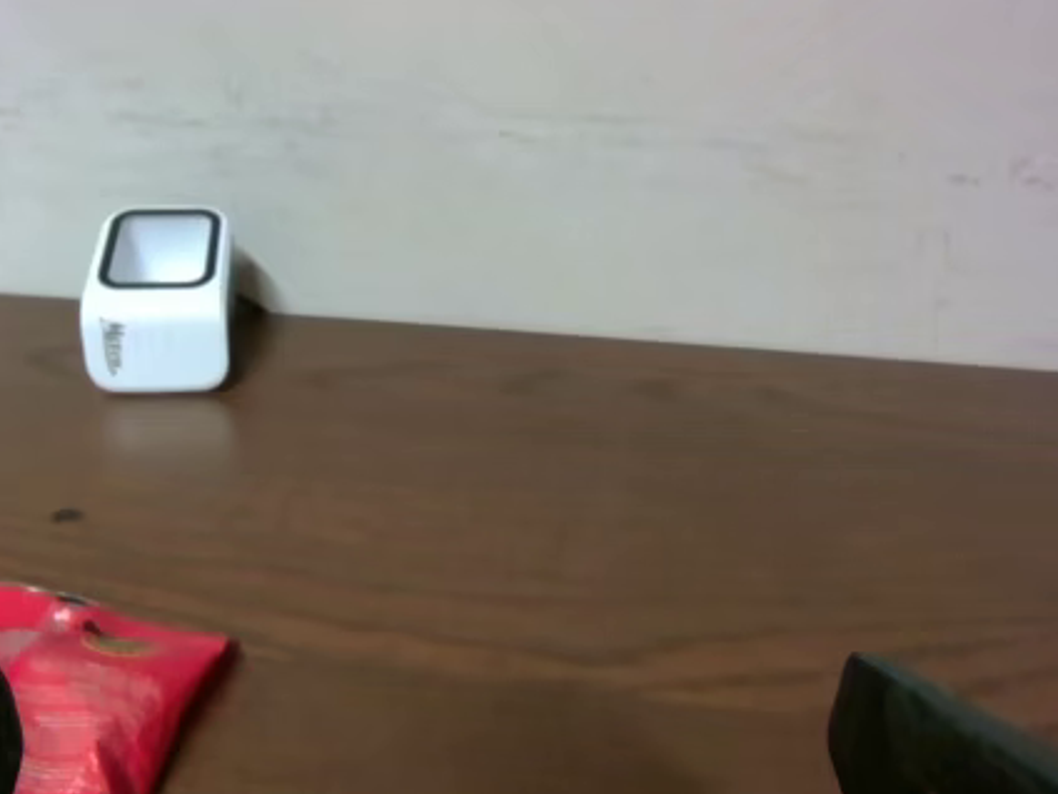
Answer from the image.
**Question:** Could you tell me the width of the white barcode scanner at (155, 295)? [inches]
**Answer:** Around 3 in

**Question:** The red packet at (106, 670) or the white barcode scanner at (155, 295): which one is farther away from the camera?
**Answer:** The white barcode scanner

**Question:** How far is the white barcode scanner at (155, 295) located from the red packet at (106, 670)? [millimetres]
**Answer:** Around 270 mm

